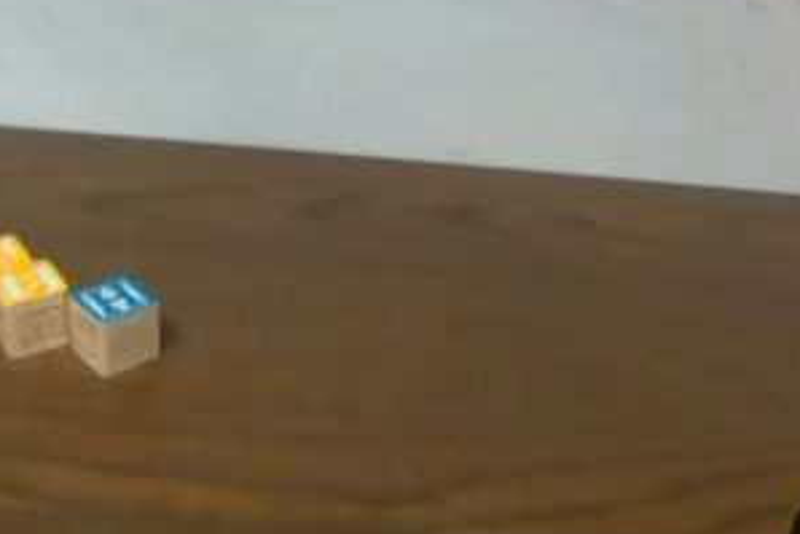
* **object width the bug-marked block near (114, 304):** 4.0 centimeters
